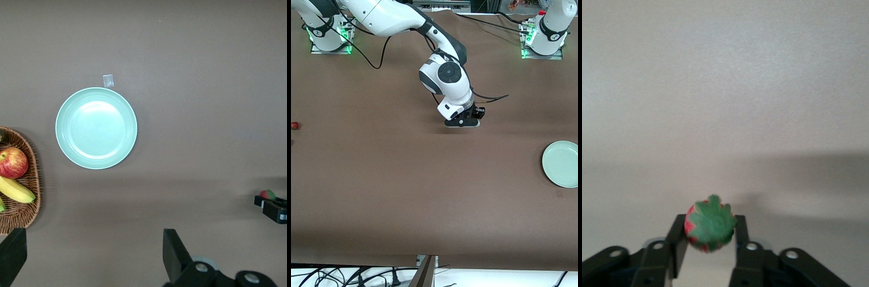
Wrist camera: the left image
Q1. How far the fingers are from the pale mint-green plate seen at (97, 128)?
(A) 0.114 meters
(B) 0.059 meters
(C) 0.220 meters
(D) 0.424 meters
A1. (D)

